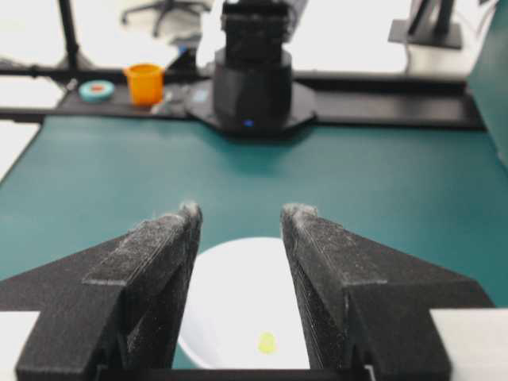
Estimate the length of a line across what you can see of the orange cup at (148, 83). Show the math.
Real size ≈ 5.1 cm
Edge pixels: (129, 85), (162, 83)
Size in pixels = sqrt((162 - 129)^2 + (85 - 83)^2) = 33 px
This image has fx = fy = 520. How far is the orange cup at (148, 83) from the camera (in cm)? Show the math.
Depth = focal length * real size / size in pixels = 520 * 5.1 / 33 = 80.4 cm
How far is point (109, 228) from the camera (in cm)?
57.0
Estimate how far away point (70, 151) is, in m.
0.70
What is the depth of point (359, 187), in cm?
66.0
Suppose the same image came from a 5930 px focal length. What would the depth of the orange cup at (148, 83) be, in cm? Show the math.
Depth = focal length * real size / size in pixels = 5930 * 5.1 / 33 = 916.5 cm
